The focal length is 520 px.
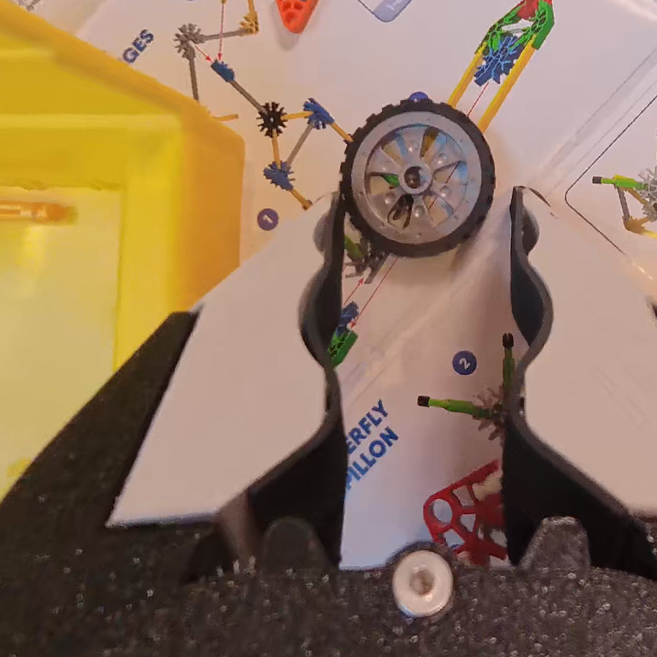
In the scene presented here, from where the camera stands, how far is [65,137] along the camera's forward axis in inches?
5.09

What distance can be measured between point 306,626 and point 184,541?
0.065 feet

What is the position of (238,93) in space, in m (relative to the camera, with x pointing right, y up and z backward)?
(-0.026, 0.075, -0.163)

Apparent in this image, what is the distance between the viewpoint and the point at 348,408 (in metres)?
0.16

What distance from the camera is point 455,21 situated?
141 millimetres

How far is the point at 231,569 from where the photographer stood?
2.82 inches

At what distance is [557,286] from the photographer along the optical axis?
0.09m

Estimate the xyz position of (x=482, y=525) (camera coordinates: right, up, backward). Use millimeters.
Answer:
(44, -52, -142)

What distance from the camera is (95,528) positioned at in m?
0.07

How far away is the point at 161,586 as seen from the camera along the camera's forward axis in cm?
6.5

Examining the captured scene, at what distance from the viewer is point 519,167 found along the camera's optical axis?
13.9 cm

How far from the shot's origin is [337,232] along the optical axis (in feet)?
0.38

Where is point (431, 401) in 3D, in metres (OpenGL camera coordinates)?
(0.032, -0.020, -0.153)
